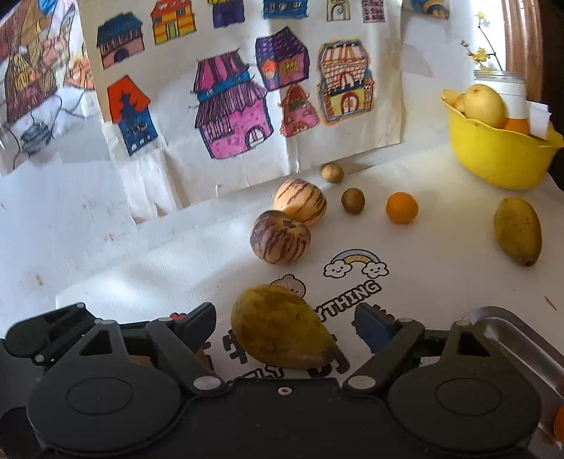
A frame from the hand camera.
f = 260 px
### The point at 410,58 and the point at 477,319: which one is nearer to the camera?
point at 477,319

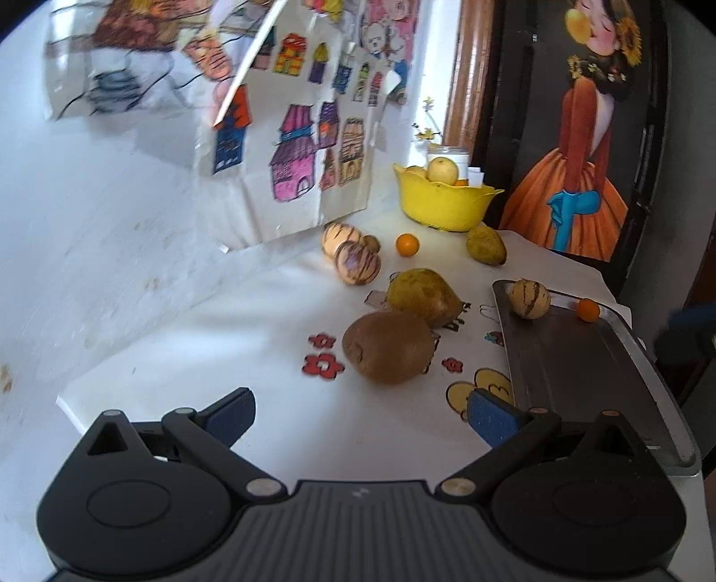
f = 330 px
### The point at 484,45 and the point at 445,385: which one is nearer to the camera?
point at 445,385

